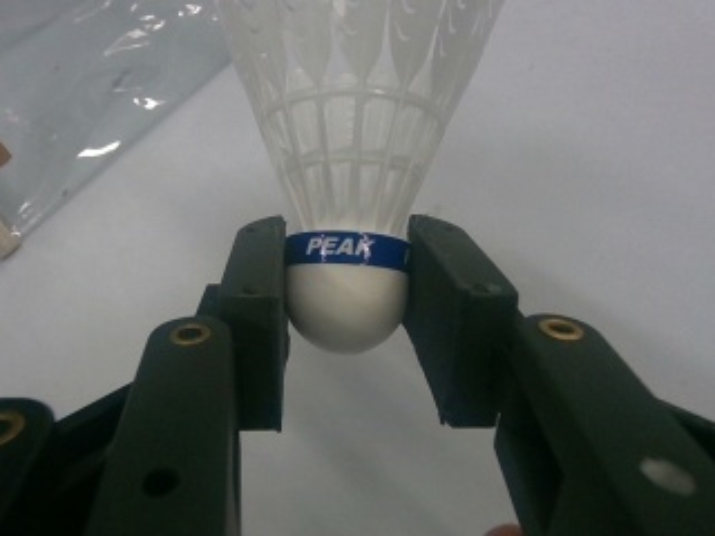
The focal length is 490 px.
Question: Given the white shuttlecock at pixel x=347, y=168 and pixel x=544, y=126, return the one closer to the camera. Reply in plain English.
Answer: The white shuttlecock at pixel x=347, y=168 is closest.

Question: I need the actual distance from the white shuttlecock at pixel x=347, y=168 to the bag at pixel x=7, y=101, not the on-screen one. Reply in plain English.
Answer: I'd say 20.3 centimeters.

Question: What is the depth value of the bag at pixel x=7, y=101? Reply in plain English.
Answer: Close to 20.8 centimeters.

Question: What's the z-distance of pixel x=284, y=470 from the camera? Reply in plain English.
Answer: Approximately 13.5 centimeters.

